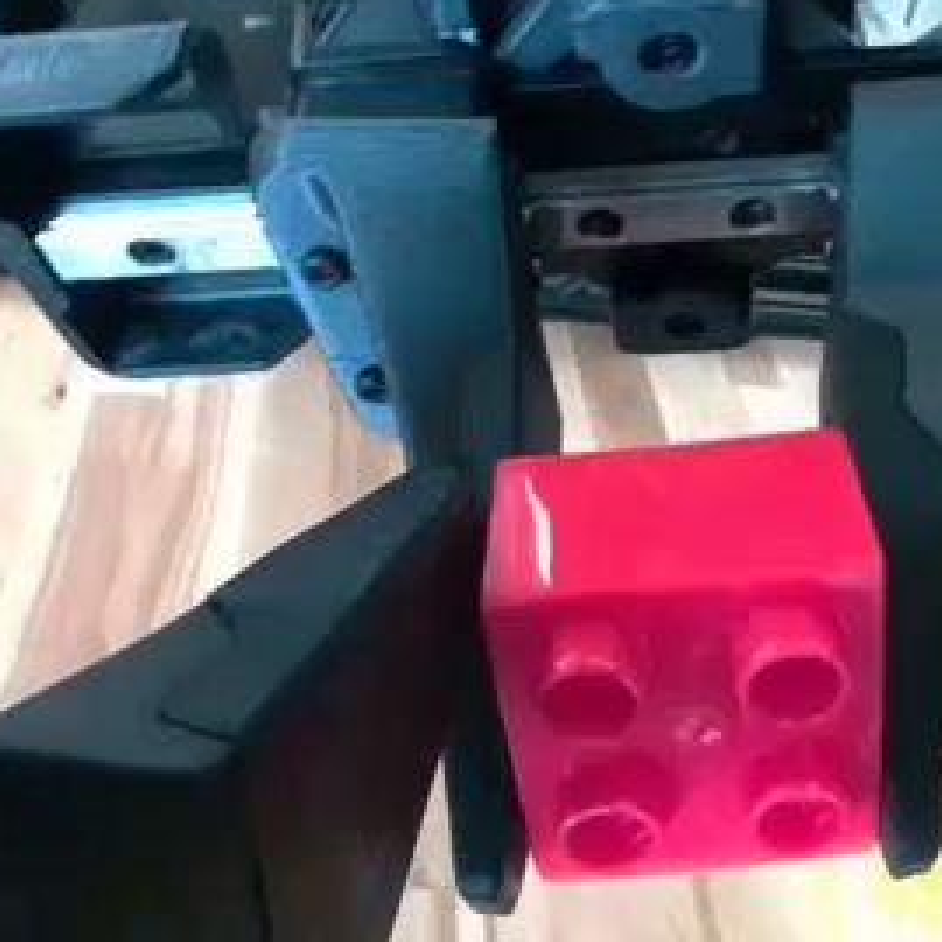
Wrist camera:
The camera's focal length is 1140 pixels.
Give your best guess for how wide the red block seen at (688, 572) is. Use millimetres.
Something like 31 millimetres.
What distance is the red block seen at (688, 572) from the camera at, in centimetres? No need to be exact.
Depth: 9 centimetres.
